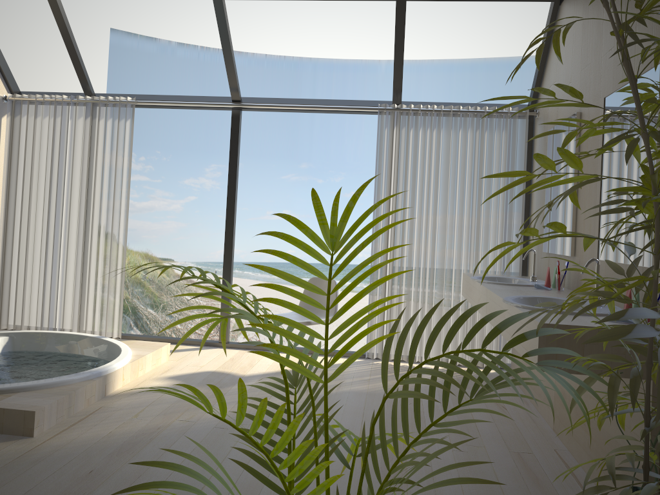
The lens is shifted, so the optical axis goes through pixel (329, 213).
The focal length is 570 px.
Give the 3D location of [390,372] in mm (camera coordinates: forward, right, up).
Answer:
(4311, 455, -1206)

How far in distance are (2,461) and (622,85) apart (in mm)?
3332

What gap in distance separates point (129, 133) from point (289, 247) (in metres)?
10.3

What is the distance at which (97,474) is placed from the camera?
7.83 feet

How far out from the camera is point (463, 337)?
4544 millimetres

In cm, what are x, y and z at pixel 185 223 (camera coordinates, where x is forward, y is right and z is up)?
(1457, -369, -27)

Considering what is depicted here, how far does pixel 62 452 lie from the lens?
259cm

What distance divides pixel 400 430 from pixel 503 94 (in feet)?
41.3

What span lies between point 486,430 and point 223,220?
485 inches

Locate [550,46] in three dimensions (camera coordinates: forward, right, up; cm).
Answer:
(424, 164, 124)

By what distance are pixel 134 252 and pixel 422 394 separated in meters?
14.0

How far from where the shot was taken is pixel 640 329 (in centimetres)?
75

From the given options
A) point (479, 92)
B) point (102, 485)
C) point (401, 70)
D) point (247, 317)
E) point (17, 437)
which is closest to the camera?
point (247, 317)

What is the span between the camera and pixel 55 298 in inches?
196

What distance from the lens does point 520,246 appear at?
4.49m

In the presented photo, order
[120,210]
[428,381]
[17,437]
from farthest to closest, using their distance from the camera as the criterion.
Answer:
[120,210], [17,437], [428,381]

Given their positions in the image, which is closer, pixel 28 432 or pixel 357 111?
pixel 28 432

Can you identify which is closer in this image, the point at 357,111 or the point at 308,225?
the point at 357,111

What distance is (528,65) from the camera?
46.3 feet

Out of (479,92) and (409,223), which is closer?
(409,223)

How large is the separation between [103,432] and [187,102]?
2.84 m

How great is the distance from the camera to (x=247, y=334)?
14962 millimetres

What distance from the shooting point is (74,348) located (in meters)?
4.32
